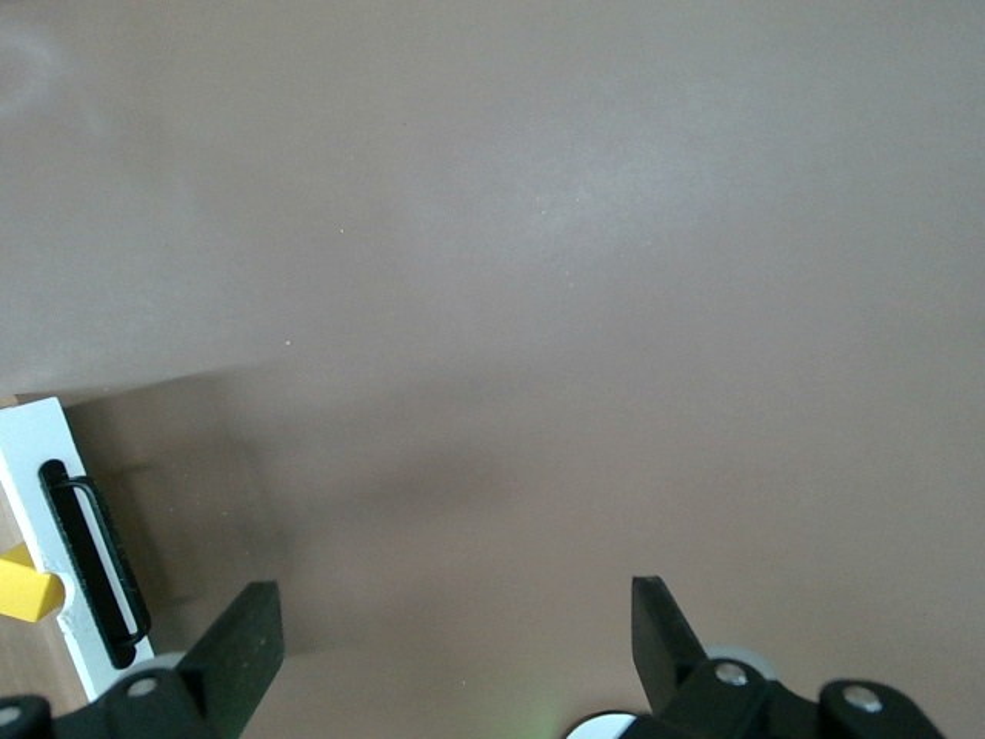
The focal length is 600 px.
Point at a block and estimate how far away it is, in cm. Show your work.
Pixel: (23, 588)
Endpoints: (32, 559), (32, 622)
Size in pixels = 622 - 559 = 63 px
Real size: about 5.6 cm
Distance = focal length * real size / size in pixels = 600 * 5.6 / 63 = 53.3 cm
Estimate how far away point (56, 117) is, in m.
0.62
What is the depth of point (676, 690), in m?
0.12
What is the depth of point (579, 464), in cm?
66.1
